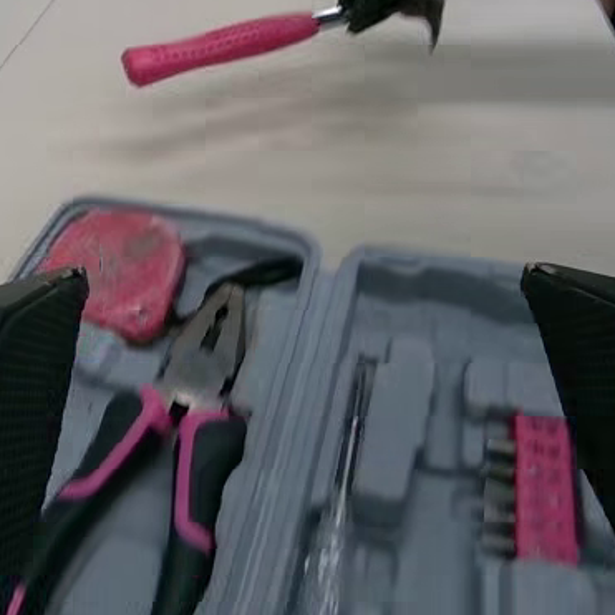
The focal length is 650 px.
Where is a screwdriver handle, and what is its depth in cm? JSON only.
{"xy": [150, 63], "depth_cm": 35.3}
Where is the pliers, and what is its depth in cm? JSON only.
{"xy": [186, 397], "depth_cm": 22.9}
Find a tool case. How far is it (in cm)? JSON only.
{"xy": [474, 342], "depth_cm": 25.0}
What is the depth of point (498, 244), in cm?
29.7
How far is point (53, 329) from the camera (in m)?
0.087
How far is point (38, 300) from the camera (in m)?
0.082
